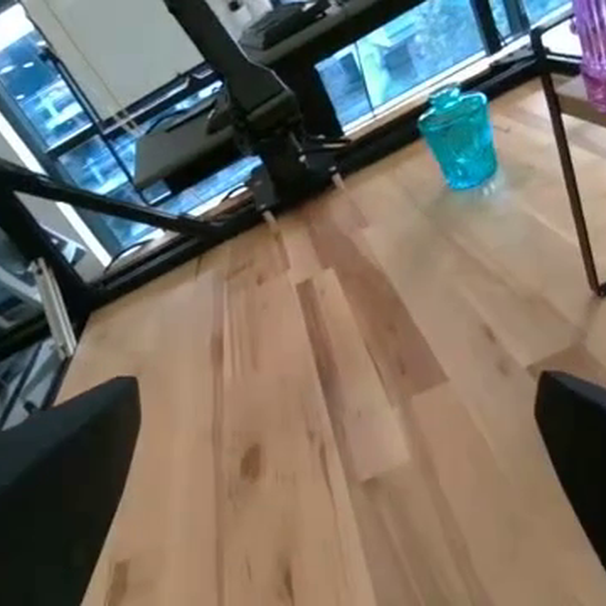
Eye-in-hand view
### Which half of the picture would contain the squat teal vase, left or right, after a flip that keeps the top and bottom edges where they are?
Left.

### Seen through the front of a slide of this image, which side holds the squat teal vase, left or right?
Right.

